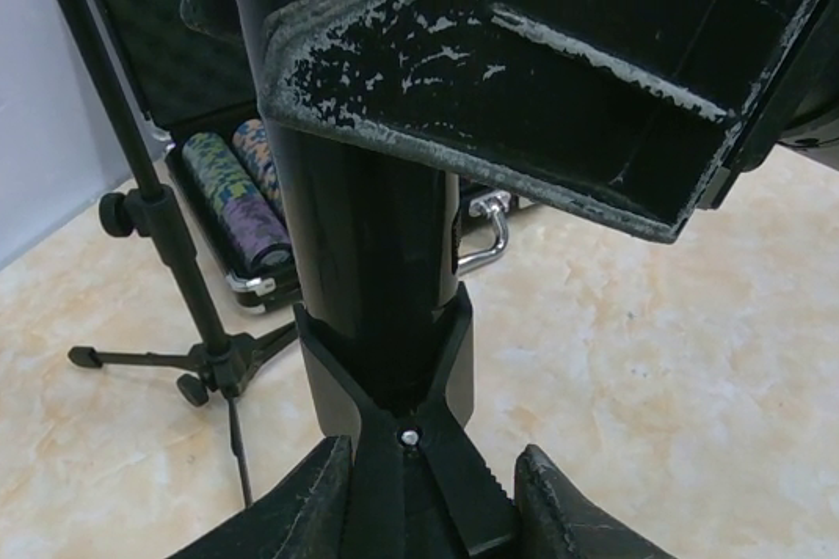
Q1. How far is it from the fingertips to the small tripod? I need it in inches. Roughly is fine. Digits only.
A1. 11

